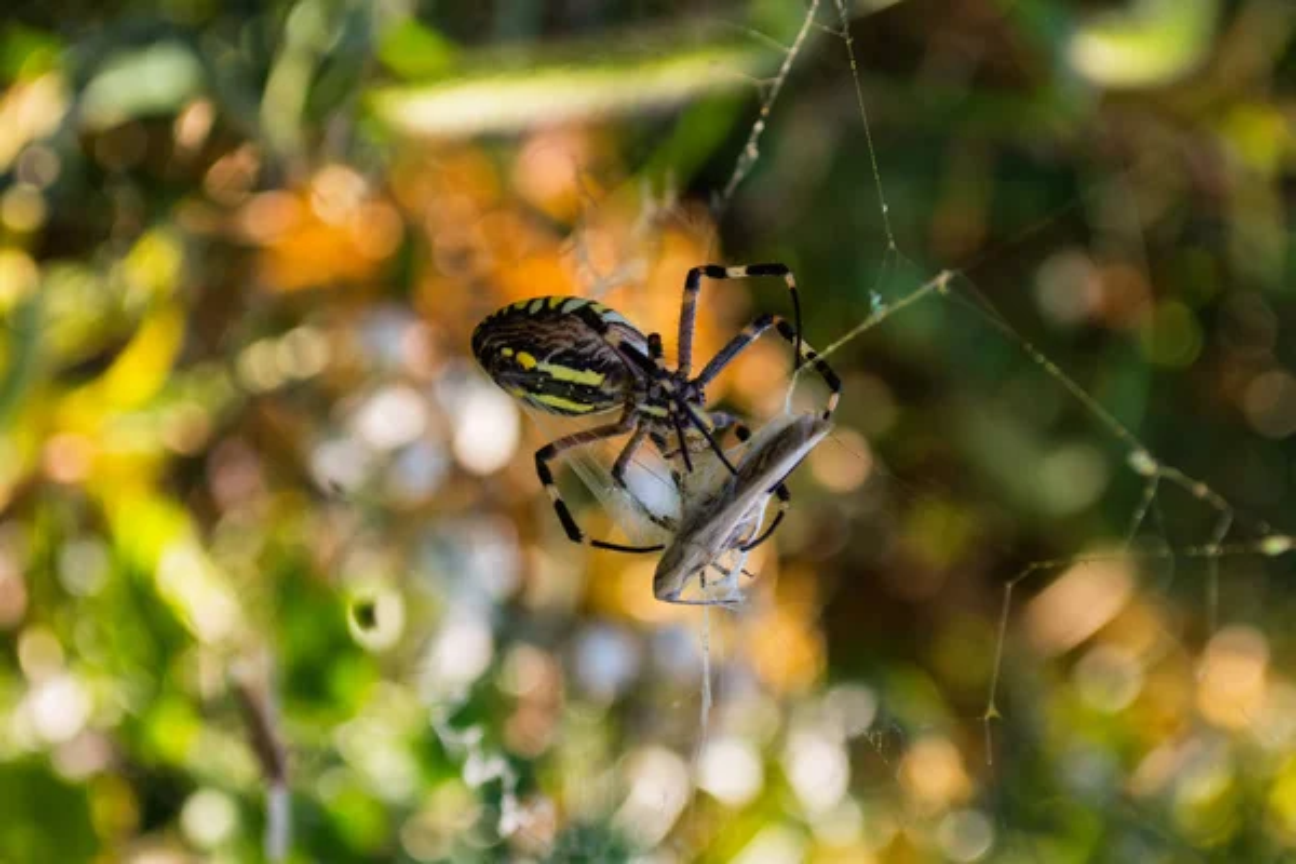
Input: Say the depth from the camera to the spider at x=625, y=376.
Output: 18 cm
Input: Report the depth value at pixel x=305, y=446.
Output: 23 cm
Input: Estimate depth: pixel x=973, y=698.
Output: 26 cm
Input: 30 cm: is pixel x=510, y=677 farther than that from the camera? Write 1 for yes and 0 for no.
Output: 0
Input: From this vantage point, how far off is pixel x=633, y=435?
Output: 17 cm
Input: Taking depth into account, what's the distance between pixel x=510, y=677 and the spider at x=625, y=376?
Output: 5 cm
